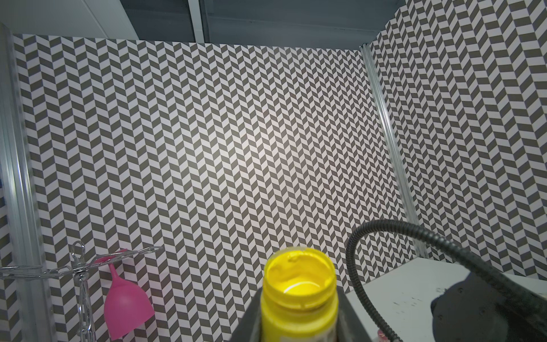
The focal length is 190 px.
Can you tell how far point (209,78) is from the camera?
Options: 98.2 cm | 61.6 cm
61.6 cm
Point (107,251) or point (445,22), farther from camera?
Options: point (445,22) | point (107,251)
point (445,22)
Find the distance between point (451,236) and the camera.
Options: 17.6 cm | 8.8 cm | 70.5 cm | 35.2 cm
70.5 cm
